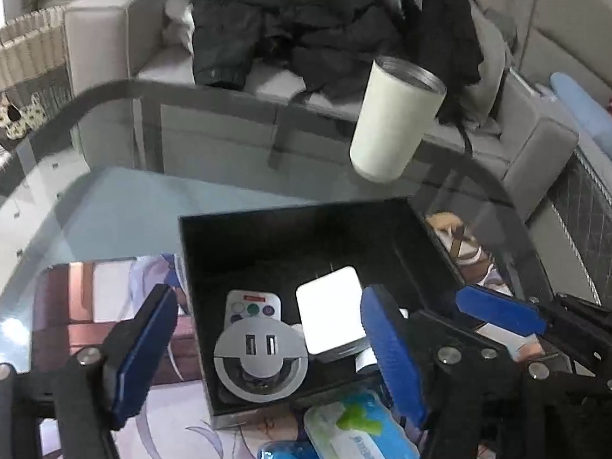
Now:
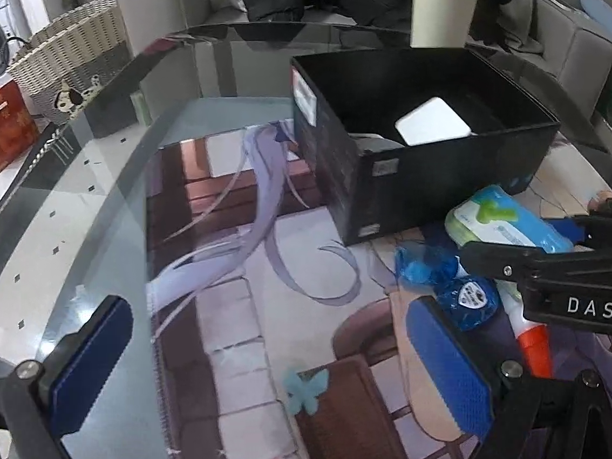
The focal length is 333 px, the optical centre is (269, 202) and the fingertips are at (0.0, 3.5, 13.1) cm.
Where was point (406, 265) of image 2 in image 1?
[270, 455]
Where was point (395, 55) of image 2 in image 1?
[309, 211]
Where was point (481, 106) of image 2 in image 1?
[403, 267]
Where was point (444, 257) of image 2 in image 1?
[311, 453]
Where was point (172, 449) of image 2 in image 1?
out of view
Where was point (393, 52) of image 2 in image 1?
[308, 207]
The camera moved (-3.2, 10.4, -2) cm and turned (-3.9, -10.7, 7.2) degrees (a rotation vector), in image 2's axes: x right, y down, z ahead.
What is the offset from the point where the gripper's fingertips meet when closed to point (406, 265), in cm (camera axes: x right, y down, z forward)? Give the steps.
Same point in image 1: (270, 455)
Lens distortion: too large to triangulate
Estimated depth ≈ 18.2 cm
Right of the camera ≈ 8.1 cm
Down from the camera ≈ 3.7 cm
From the fingertips = (right, down, depth) − fingertips = (8.1, 3.7, 18.2) − (0.0, 3.5, 13.1) = (8.1, 0.2, 5.1) cm
Would the fingertips close on that exact spot? no
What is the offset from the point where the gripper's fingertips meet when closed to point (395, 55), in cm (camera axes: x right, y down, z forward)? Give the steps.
Same point in image 1: (309, 211)
Lens distortion: too large to triangulate
Estimated depth ≈ 23.3 cm
Right of the camera ≈ 10.1 cm
Down from the camera ≈ -11.8 cm
From the fingertips = (right, down, depth) − fingertips = (10.1, -11.8, 23.3) − (0.0, 3.5, 13.1) = (10.1, -15.3, 10.2) cm
Would the fingertips close on that exact spot? no
